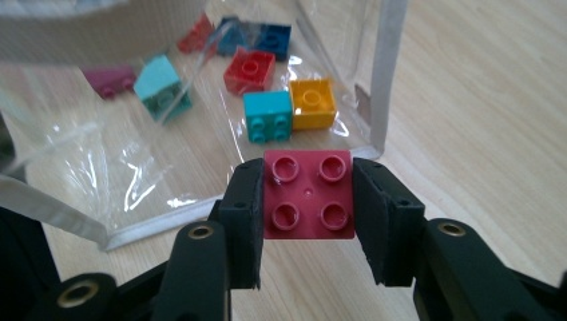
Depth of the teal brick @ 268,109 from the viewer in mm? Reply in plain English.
That's 194 millimeters.
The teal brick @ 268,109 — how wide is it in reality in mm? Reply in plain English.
30 millimeters or so.
